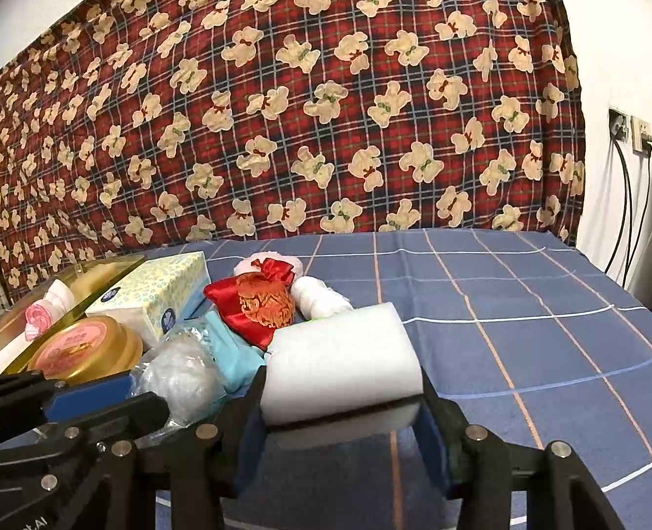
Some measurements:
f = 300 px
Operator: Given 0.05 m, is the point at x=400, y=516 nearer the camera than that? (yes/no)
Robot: No
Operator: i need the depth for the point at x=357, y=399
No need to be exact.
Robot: 9 cm or so.
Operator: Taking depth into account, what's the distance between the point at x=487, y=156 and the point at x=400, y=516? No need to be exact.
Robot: Straight line: 54 cm.
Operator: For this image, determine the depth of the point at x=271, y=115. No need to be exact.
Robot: It's roughly 46 cm from the lens.
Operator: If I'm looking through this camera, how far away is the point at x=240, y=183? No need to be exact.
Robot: 52 cm, roughly.
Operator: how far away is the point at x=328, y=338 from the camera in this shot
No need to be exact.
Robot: Depth: 12 cm.
